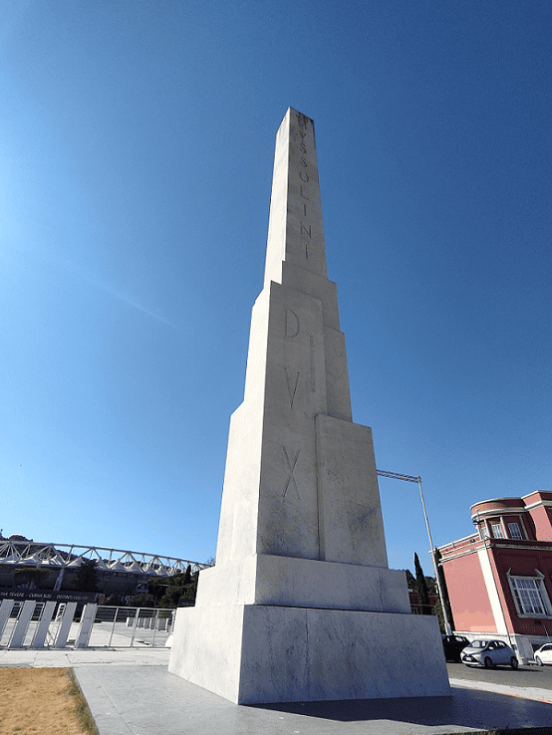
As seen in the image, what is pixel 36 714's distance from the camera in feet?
12.0

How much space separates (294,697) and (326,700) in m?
0.41

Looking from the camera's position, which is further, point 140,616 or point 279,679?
point 140,616

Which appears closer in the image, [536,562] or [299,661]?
[299,661]

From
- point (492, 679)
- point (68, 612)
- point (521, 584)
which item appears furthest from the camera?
point (521, 584)

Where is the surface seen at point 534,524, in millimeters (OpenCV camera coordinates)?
(21832, 13275, 32031)

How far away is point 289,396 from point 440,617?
1434 inches

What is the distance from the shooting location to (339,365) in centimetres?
787

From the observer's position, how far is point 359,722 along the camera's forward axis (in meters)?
3.29

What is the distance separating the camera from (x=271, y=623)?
4.28 m

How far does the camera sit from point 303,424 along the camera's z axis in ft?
21.3

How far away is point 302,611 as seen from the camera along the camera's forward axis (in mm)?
4532

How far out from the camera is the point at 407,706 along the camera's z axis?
13.4 feet

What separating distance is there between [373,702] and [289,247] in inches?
320

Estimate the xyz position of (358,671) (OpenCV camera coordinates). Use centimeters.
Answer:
(100, 371, 455)

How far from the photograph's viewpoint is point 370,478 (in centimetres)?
655

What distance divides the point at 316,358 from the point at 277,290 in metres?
1.60

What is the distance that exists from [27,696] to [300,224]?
32.0ft

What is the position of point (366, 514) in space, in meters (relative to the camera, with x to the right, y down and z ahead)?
(1.48, 2.42, 6.20)

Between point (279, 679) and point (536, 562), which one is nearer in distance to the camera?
point (279, 679)

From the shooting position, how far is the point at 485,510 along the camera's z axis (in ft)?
113

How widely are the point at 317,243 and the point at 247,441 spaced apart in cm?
555

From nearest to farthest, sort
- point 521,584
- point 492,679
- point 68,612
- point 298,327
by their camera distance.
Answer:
point 298,327 < point 492,679 < point 68,612 < point 521,584
